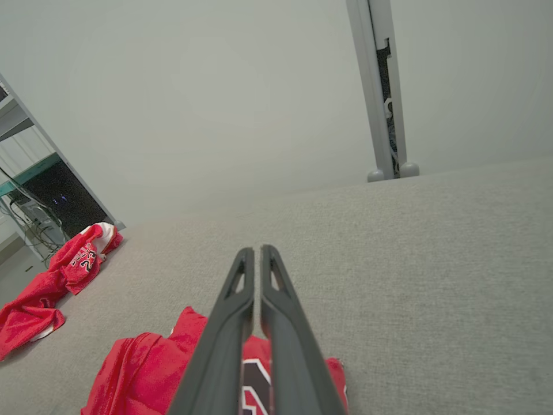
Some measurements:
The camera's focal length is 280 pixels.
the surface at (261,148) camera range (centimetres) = 73.9
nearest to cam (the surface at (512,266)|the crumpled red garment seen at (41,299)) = surface at (512,266)
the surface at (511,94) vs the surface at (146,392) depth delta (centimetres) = 32.8
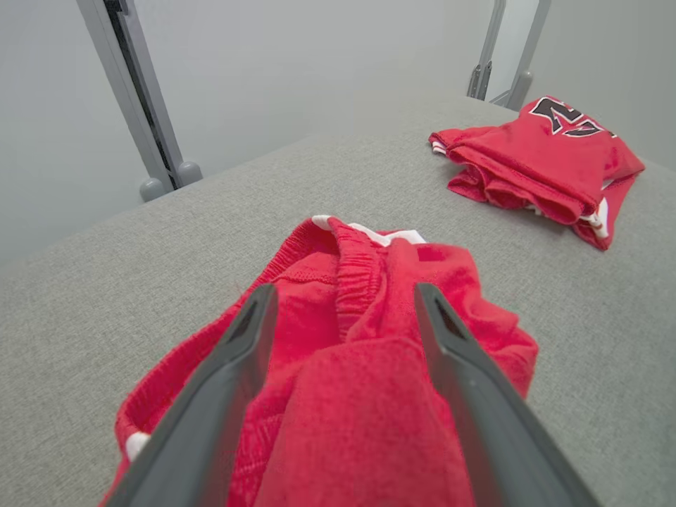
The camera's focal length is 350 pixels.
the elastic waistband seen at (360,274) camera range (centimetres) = 14.5
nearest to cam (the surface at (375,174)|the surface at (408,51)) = surface at (375,174)
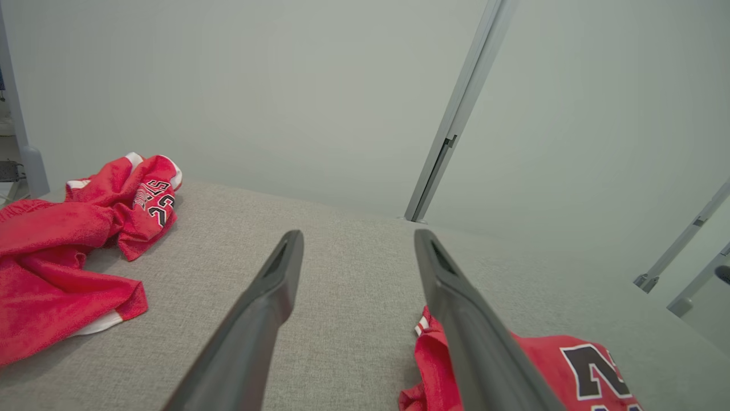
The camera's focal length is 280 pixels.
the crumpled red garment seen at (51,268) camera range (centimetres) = 19.1
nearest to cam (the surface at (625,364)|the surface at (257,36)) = surface at (625,364)
